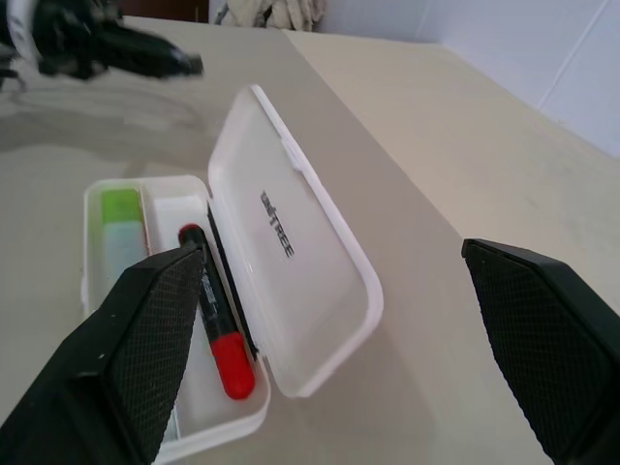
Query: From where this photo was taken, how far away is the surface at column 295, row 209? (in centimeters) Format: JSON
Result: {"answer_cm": 21.1}
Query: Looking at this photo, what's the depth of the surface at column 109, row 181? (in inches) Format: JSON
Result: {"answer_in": 11.3}
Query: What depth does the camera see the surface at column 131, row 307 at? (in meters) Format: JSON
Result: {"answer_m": 0.066}
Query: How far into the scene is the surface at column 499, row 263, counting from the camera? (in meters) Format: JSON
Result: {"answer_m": 0.085}
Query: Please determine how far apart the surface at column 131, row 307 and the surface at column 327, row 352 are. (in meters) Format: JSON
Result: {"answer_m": 0.123}
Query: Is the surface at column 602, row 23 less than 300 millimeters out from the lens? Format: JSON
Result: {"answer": false}
